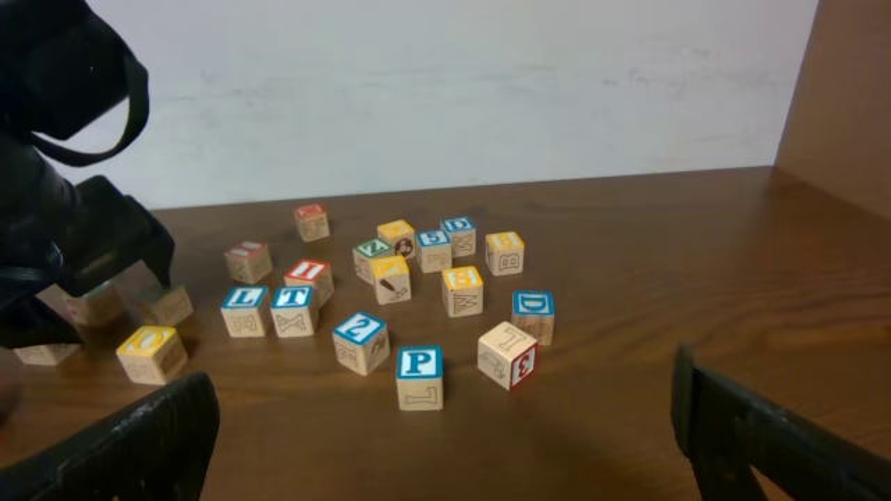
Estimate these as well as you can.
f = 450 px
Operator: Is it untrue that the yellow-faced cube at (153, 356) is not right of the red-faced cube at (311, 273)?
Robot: No.
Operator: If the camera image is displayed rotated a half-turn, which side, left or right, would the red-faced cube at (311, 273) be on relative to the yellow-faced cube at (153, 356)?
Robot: Left.
